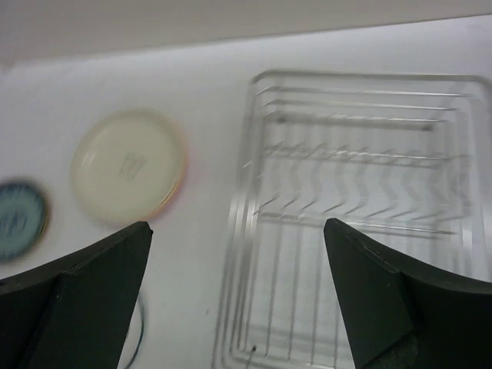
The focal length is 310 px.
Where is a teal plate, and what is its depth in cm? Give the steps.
Pixel: (17, 219)
Edge pixels: (23, 181), (23, 254)
Apparent size = 254 − 181 = 73 px
Actual size ≈ 13.7 cm
Distance = focal length × actual size / apparent size = 310 × 13.7 / 73 = 58.2 cm
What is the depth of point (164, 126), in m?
0.554
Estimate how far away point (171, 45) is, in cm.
57.4
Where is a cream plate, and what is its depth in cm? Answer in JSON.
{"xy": [129, 164], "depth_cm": 53.6}
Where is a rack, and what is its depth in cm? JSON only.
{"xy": [361, 216], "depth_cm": 45.7}
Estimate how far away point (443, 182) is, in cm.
45.3
